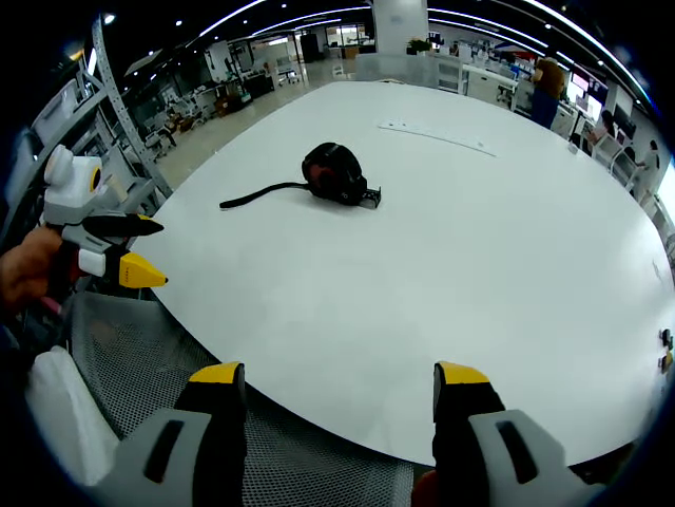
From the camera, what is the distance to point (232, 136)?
8.168ft

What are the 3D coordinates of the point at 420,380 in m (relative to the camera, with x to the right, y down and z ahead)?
(0.078, 0.119, 0.191)

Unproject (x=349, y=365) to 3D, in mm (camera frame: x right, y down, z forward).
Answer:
(8, 106, 209)

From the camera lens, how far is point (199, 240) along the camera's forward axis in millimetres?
339

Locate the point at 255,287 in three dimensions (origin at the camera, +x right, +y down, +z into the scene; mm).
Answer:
(-110, 34, 272)

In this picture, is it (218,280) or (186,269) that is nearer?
(218,280)

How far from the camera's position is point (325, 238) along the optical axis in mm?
302

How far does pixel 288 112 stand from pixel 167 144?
14.998 feet

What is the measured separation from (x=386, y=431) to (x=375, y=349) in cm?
8.9

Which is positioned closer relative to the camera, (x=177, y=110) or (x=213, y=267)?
(x=213, y=267)

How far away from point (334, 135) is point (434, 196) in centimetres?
29.8

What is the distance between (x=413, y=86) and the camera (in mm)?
756

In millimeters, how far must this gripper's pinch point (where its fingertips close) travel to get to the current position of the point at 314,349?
107

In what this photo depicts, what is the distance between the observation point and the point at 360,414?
18.0cm

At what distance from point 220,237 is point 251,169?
196mm

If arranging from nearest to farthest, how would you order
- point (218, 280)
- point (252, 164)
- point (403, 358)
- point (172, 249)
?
point (403, 358)
point (218, 280)
point (172, 249)
point (252, 164)

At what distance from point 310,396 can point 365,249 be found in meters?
0.185

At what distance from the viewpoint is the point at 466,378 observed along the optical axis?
0.074 m

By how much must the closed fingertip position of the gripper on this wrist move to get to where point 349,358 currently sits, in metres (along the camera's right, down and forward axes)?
(0.004, 0.037, 0.087)

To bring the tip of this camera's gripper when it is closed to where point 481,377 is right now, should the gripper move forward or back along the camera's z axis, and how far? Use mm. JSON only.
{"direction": "back", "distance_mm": 53}

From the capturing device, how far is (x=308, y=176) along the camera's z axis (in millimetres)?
316

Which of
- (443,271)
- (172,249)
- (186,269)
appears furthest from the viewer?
(172,249)

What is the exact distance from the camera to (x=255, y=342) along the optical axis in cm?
23.2

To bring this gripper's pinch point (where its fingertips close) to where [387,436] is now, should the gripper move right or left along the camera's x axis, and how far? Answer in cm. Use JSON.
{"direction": "right", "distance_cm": 4.0}

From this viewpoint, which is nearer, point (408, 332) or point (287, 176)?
point (408, 332)

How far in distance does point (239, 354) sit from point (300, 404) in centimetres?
9.1

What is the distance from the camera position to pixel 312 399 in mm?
193
